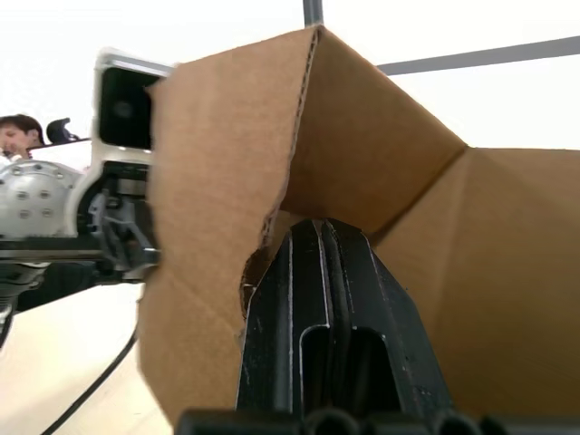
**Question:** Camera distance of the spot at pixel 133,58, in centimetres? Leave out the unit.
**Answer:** 17.5

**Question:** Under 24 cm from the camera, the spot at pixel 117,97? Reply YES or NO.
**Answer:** YES

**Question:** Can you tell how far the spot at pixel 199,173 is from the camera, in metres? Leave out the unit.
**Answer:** 0.091

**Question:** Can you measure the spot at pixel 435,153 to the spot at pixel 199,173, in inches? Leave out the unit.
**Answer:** 2.7

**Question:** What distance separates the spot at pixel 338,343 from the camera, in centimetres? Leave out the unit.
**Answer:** 6.0

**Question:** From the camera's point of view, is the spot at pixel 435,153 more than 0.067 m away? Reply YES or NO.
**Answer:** YES

